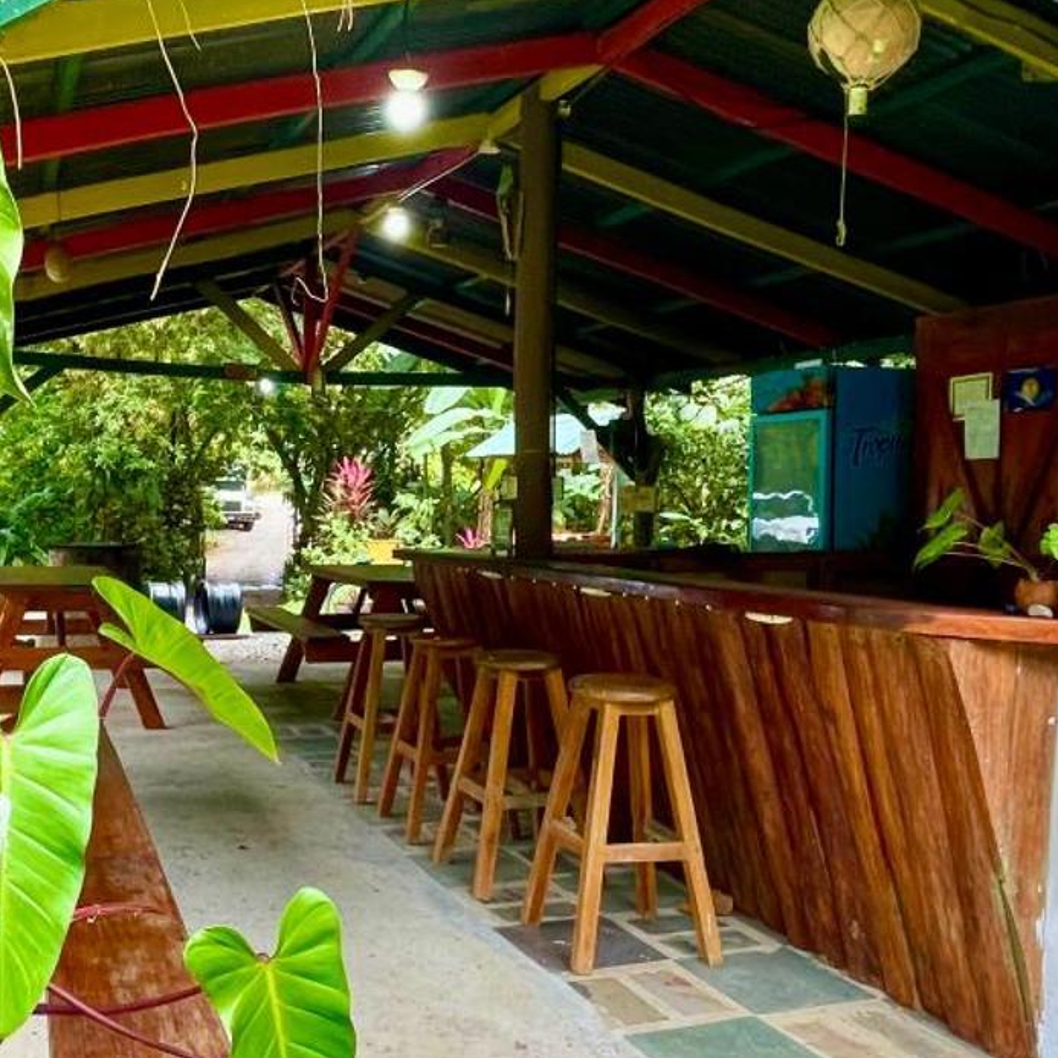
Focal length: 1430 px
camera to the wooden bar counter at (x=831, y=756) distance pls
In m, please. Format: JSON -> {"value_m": 4.64}
